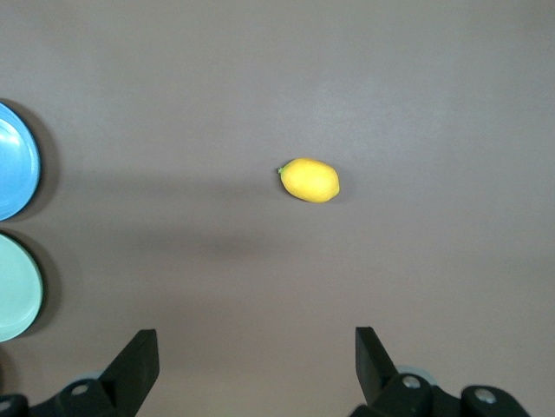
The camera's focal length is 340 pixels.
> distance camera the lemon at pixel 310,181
478 millimetres
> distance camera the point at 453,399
104 millimetres
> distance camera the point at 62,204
546 millimetres
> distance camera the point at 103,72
508 millimetres
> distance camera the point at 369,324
563 millimetres
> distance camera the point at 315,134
514 millimetres
